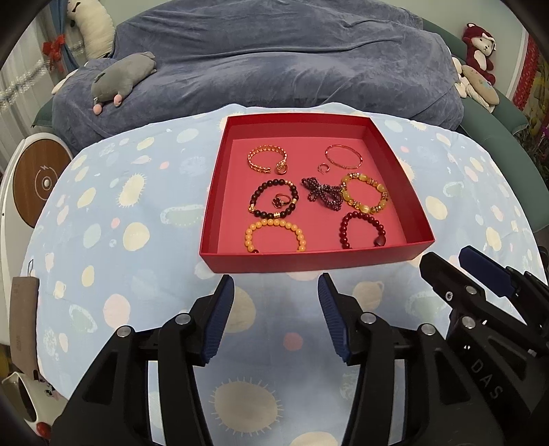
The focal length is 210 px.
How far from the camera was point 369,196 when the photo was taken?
0.271 metres

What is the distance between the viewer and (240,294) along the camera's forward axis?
20.5 cm

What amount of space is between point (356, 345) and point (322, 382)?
5.49 inches

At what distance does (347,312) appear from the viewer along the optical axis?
83 millimetres

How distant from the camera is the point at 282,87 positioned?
69.6 centimetres

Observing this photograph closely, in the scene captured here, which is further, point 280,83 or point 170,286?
point 280,83

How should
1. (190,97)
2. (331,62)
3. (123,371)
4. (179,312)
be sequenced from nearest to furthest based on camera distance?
(123,371), (179,312), (190,97), (331,62)

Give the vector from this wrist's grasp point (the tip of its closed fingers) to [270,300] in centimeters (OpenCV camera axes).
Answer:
(-0.4, 4.3, 7.2)

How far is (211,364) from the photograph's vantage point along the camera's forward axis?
16.6 centimetres

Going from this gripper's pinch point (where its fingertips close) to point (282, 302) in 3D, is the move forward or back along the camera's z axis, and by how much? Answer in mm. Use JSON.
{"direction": "forward", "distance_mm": 71}

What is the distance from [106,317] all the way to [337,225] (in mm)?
314

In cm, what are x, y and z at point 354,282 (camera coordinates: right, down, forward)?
(8.6, 6.4, 20.9)

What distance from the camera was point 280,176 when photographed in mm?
292

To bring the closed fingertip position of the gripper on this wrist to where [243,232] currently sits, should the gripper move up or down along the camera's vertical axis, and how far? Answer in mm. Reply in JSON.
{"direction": "up", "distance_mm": 23}

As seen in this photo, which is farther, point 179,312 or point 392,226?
point 392,226

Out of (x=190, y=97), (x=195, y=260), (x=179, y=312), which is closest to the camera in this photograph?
(x=179, y=312)

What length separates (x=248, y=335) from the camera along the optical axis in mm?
183

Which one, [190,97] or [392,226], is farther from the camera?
[190,97]

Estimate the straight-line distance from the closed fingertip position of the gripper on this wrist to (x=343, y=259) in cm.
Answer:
9.1

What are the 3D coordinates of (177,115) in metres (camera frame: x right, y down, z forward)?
(-0.402, -0.441, 0.722)

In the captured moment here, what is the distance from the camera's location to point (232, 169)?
300 mm

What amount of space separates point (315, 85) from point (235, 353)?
86.9cm

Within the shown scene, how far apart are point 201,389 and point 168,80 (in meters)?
1.062

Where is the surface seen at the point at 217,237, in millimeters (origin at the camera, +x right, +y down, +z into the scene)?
(-65, 17, 233)

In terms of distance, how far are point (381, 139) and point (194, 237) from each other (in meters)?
0.300

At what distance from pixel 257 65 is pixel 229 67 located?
12.0cm

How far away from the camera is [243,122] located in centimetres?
31.4
